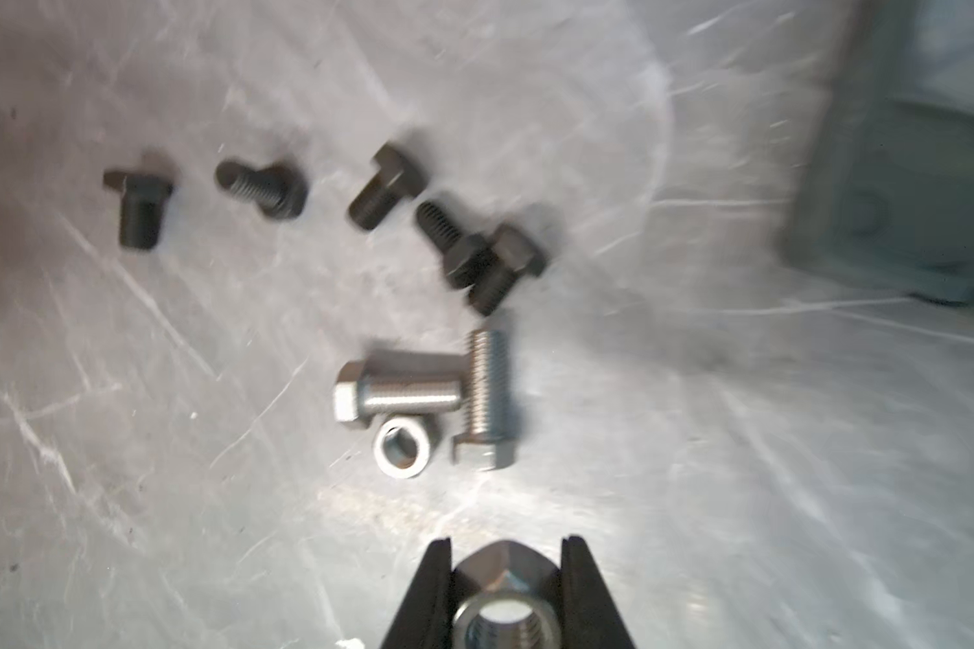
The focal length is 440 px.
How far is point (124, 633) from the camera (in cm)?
22.5
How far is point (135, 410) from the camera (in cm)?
22.1
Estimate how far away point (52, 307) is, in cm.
23.1
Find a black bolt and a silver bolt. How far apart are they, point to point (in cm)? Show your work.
Black bolt: at (272, 187), depth ≈ 18.4 cm
Silver bolt: at (475, 446), depth ≈ 16.3 cm
Gap across the image ≈ 13.0 cm
Depth gap = 18.4 − 16.3 = 2.1 cm
Straight-line distance = √(gap across the image² + depth gap²) = √(13.0² + 2.1²) = 13.2 cm
